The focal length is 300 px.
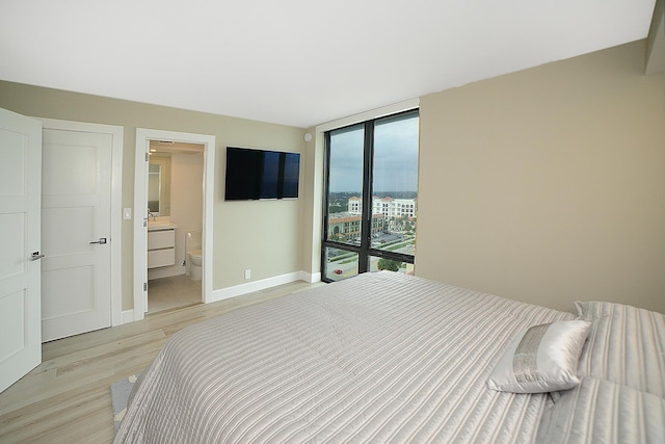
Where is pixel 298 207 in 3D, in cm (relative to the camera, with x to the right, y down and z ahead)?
(-55, -24, 492)

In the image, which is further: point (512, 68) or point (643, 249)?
point (512, 68)

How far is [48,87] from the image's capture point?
2.85 meters

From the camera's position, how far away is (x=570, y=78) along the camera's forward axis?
2.25 meters

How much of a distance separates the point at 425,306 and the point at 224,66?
7.79 feet

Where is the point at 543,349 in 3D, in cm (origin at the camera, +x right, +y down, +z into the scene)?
(79, 48, 112)

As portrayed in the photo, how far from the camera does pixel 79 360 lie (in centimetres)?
261

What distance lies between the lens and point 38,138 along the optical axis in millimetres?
2488

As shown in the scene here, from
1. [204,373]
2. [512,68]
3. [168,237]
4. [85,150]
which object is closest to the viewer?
[204,373]

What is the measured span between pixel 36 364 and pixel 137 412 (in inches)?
72.1

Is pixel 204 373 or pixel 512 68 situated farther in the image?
pixel 512 68

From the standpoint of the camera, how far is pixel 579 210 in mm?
2217

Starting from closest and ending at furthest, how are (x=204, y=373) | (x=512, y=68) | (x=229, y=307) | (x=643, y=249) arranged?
1. (x=204, y=373)
2. (x=643, y=249)
3. (x=512, y=68)
4. (x=229, y=307)

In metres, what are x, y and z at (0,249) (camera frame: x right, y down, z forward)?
(-2.39, 0.19, 2.16)

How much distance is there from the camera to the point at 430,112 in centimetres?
312

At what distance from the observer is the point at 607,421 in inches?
30.9

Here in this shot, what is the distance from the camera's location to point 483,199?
9.01 ft

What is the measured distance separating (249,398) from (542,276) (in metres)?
2.41

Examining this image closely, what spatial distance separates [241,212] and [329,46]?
8.99 ft

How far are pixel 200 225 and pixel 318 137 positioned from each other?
2.60 meters

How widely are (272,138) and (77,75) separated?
2295mm

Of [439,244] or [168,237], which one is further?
[168,237]

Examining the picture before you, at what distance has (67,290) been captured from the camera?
9.87 feet
